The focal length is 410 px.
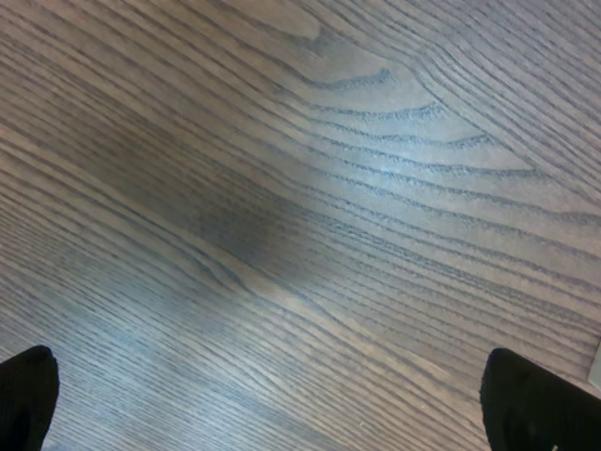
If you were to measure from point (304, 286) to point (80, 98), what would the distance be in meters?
0.153

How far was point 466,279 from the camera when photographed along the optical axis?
235 mm

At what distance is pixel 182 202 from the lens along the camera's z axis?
211 millimetres

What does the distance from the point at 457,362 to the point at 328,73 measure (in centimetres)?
18.0

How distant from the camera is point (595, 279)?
242 millimetres

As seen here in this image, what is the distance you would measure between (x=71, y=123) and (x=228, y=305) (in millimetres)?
126

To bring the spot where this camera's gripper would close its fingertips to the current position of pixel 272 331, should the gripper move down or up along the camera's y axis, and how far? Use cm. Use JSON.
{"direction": "down", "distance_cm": 2.7}

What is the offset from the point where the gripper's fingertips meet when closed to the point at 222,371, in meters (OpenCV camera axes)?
(-0.037, 0.052, 0.140)

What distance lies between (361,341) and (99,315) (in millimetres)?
150

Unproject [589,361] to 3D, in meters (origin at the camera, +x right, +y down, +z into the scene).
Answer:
(0.170, 0.080, 0.253)

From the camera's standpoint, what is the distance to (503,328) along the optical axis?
244 mm

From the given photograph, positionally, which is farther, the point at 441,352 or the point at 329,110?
the point at 441,352

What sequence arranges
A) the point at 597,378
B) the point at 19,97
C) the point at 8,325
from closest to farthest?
the point at 19,97 < the point at 8,325 < the point at 597,378

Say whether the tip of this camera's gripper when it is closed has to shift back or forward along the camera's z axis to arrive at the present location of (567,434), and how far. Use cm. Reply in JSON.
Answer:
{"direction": "back", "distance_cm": 2.7}

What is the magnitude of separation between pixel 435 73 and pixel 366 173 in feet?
0.194

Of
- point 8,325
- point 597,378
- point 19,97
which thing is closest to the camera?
point 19,97

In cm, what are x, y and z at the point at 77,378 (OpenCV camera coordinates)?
(-13.2, 9.1, 22.8)

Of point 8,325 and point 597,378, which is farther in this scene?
point 597,378

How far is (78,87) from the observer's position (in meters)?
0.193

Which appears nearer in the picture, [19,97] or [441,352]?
[19,97]

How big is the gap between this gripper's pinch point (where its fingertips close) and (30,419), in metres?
0.048

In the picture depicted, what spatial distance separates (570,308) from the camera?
0.245 m

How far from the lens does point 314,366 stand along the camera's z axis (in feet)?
0.786

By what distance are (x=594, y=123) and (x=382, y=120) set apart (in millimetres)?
110

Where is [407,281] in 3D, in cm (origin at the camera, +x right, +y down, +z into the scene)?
(5.9, 3.1, 23.2)

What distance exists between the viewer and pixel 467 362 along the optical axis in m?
0.247

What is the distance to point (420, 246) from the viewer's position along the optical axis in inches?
8.98
